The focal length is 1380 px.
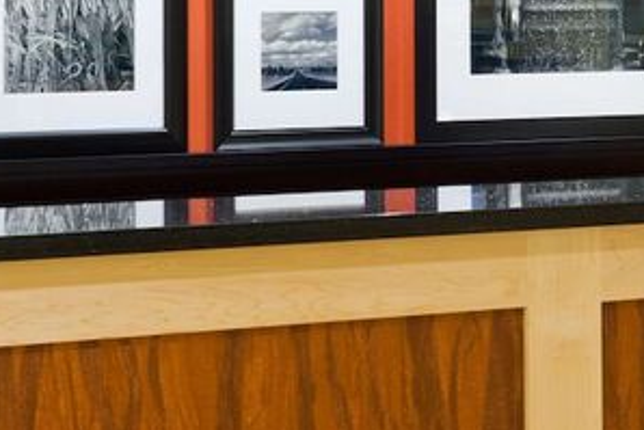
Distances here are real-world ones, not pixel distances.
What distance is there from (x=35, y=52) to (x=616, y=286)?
6.41ft

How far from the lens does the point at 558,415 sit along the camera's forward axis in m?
1.41

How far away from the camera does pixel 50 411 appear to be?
4.29ft

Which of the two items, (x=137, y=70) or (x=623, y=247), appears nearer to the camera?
(x=623, y=247)

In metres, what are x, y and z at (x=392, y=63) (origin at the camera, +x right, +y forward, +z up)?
(0.17, 3.29, 0.36)

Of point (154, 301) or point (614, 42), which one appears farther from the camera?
point (614, 42)

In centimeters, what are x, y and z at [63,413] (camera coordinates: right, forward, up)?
(-24, 131, -18)

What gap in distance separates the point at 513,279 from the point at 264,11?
6.18 feet

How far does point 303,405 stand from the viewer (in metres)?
1.36

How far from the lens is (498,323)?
1399 mm

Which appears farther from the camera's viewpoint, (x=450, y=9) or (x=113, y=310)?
(x=450, y=9)

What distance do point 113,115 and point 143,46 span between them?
17 centimetres

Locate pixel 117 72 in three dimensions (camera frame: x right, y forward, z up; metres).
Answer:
(-0.45, 3.12, 0.32)

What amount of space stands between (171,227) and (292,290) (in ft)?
0.43

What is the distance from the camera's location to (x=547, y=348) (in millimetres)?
1399

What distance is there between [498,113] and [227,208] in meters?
1.96

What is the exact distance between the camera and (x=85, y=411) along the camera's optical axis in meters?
1.31

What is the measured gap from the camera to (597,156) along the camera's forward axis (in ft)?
11.0

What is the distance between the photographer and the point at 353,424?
1.37m

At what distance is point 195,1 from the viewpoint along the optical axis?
3164 mm

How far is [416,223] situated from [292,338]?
16 centimetres
